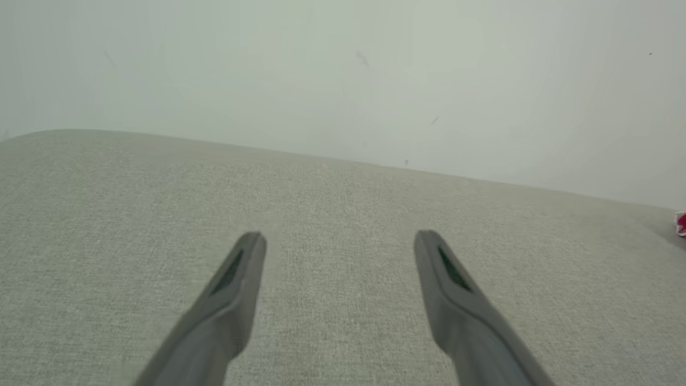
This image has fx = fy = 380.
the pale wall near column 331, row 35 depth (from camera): 0.628m
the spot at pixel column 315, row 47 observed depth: 0.634m
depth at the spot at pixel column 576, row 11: 0.660m
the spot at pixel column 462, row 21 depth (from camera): 0.643m
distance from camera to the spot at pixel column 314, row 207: 0.329m
